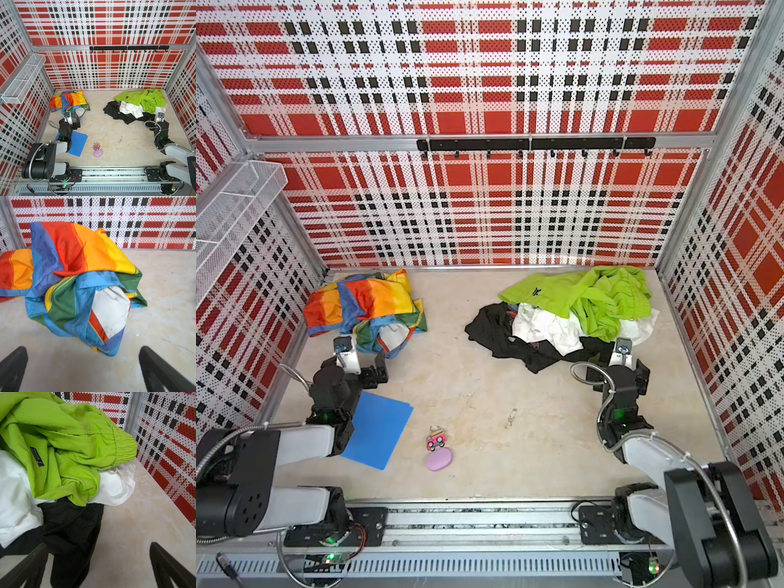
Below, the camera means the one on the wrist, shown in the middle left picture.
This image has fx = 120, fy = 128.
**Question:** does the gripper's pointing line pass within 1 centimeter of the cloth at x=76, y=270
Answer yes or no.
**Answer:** no

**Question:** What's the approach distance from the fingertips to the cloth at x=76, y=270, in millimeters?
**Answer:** 123 millimeters

